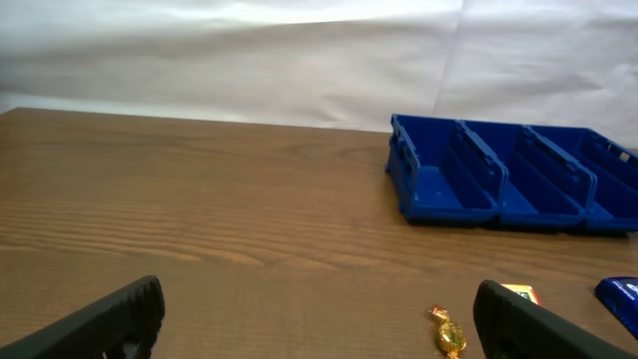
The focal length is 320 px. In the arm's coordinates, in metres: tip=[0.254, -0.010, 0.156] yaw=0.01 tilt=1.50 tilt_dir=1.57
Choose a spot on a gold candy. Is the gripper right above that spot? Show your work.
Gold candy: pixel (453, 342)
Where the gripper would land: below the picture
Offset right in the picture ≈ 0.117 m
Offset up in the picture ≈ 0.093 m
Picture right, in the arm's axes = (cos(yaw), sin(yaw)) = (cos(0.01), sin(0.01)) = (1.000, 0.010)
Picture up, in the arm's axes = (-sin(yaw), cos(yaw)) = (-0.010, 1.000)
Move = offset right × picture right + offset up × picture up = 0.117 × (1.000, 0.010) + 0.093 × (-0.010, 1.000) = (0.116, 0.094) m
New position = tip + move = (0.254, -0.010) + (0.116, 0.094) = (0.370, 0.084) m
Length of the move = √(0.116² + 0.094²) = 0.149 m
Lined up (within 0.02 m)? 0.149 ≥ 0.02, so no
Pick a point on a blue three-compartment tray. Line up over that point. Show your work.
Blue three-compartment tray: pixel (505, 175)
Where the gripper would land: below the picture
Offset right in the picture ≈ 0.202 m
Offset up in the picture ≈ 0.251 m
Picture right, in the arm's axes = (cos(yaw), sin(yaw)) = (cos(0.01), sin(0.01)) = (1.000, 0.010)
Picture up, in the arm's axes = (-sin(yaw), cos(yaw)) = (-0.010, 1.000)
Move = offset right × picture right + offset up × picture up = 0.202 × (1.000, 0.010) + 0.251 × (-0.010, 1.000) = (0.199, 0.253) m
New position = tip + move = (0.254, -0.010) + (0.199, 0.253) = (0.453, 0.243) m
Length of the move = √(0.199² + 0.253²) = 0.322 m
Lined up already (within 0.02 m)? 0.322 ≥ 0.02, so no
